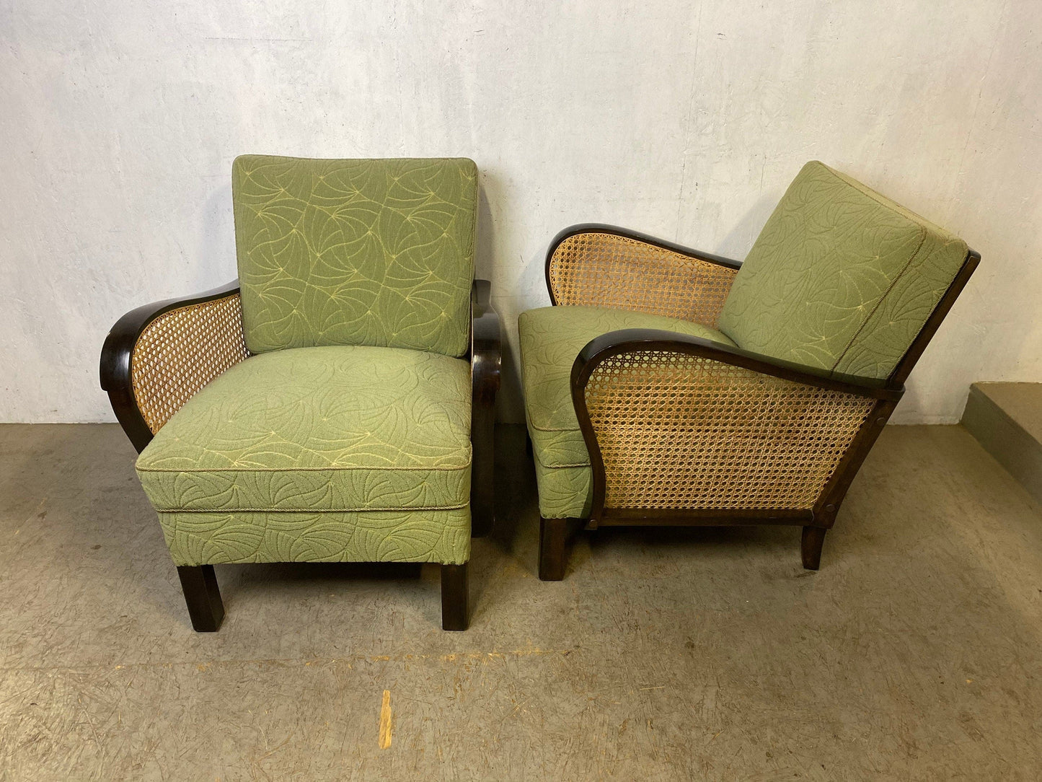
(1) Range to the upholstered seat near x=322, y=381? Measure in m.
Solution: 1.51 metres
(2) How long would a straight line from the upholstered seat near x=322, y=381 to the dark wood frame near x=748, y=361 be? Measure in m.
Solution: 0.73 metres
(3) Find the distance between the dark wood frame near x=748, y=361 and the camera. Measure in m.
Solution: 1.36 metres
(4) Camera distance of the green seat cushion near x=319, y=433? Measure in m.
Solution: 1.36 metres
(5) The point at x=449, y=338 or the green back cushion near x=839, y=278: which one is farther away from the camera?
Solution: the point at x=449, y=338
